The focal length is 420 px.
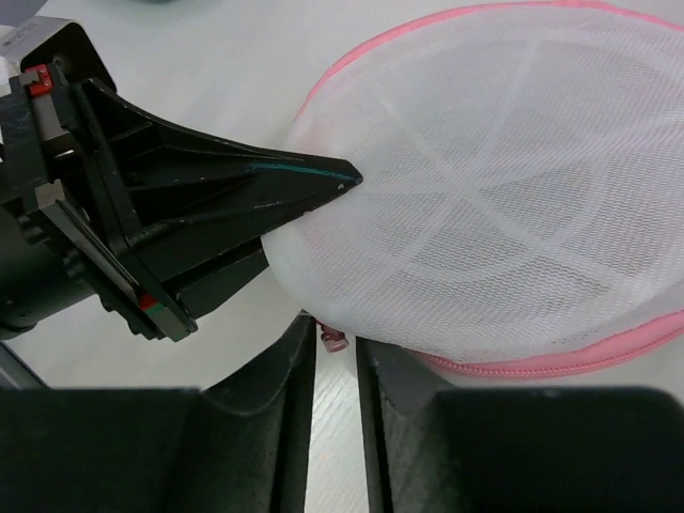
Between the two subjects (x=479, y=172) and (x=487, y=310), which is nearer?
(x=487, y=310)

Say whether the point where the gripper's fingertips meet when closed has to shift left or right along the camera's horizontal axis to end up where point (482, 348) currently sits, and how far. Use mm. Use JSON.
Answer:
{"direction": "right", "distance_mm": 41}

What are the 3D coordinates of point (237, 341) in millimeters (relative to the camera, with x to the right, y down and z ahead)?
(-71, 58, 290)

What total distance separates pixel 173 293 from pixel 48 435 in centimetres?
12.1

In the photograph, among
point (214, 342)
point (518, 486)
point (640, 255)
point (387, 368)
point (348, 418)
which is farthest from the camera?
point (214, 342)

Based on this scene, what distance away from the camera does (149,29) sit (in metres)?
0.415

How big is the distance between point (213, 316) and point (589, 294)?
24.7 centimetres

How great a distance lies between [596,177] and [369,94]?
0.304 ft

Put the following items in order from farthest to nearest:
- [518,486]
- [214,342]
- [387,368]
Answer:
[214,342], [387,368], [518,486]

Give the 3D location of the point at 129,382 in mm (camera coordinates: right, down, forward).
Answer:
(-151, 89, 297)

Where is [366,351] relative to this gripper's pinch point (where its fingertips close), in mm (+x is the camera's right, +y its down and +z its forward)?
(8, 2, -46)

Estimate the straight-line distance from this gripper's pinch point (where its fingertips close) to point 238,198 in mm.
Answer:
54

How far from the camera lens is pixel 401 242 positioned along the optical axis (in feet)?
0.461

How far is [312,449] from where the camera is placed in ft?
0.842

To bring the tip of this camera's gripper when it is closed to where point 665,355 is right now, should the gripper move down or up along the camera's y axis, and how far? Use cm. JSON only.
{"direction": "down", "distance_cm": 3.4}

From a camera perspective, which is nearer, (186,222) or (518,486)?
(518,486)

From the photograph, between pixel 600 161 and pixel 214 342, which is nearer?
pixel 600 161

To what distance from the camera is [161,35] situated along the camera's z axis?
40.8 centimetres

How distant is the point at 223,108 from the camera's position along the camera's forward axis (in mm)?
360

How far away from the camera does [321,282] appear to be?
0.138 metres

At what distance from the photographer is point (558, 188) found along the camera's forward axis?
131 mm

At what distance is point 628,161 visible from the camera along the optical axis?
0.424 feet

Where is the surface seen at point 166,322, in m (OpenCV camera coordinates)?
(-0.065, 0.024, 0.156)

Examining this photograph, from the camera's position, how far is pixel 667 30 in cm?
14.2

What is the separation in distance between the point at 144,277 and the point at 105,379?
21.8 cm

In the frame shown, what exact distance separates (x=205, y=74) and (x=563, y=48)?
0.319 metres

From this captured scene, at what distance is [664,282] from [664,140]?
48mm
